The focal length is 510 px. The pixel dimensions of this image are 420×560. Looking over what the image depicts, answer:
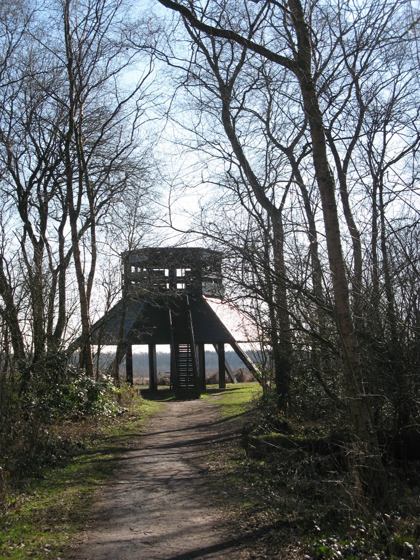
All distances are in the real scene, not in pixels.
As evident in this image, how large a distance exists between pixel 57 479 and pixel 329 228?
5.30m

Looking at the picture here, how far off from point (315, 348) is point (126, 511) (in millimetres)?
3137

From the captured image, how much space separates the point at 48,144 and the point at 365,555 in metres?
13.1

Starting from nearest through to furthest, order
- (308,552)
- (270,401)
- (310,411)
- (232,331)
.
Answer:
(308,552), (310,411), (270,401), (232,331)

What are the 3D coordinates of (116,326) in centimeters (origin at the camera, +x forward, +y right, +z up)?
(2223, -409, -202)

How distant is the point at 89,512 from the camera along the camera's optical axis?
599cm

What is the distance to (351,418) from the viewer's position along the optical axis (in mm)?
5660

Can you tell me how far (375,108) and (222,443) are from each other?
6.71 m

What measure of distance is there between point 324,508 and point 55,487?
3751 mm

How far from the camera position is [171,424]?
13266 mm

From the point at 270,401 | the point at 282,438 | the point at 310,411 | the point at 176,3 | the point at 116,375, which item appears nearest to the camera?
the point at 176,3

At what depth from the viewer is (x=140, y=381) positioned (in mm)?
33031

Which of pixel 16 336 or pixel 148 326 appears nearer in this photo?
pixel 16 336

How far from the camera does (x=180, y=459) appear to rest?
29.1ft

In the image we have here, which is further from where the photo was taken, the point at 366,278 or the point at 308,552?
the point at 366,278

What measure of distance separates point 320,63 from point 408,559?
6.52m

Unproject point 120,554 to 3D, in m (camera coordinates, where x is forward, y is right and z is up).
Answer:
(4.64, -0.82, -2.50)

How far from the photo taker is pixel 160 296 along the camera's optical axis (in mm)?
20000

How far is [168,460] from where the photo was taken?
880cm

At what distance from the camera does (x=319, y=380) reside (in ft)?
24.9

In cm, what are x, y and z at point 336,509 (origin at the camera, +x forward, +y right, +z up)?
(518, 129, -233)

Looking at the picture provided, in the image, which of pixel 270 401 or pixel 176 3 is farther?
pixel 270 401

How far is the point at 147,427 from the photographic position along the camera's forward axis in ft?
41.1
